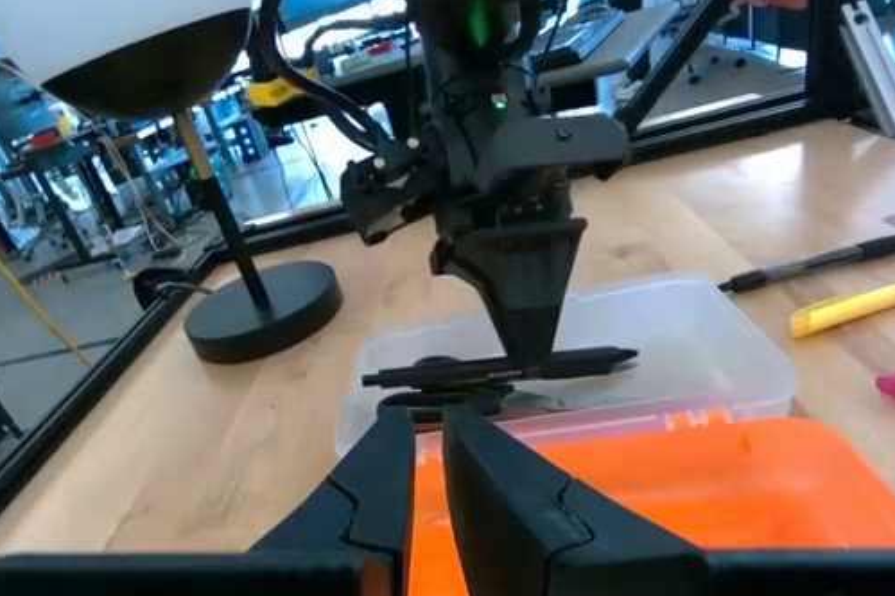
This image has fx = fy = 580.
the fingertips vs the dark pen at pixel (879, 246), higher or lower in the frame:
lower
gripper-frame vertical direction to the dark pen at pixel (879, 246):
down
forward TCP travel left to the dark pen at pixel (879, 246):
0.266 metres
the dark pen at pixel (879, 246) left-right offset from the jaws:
0.315 metres right
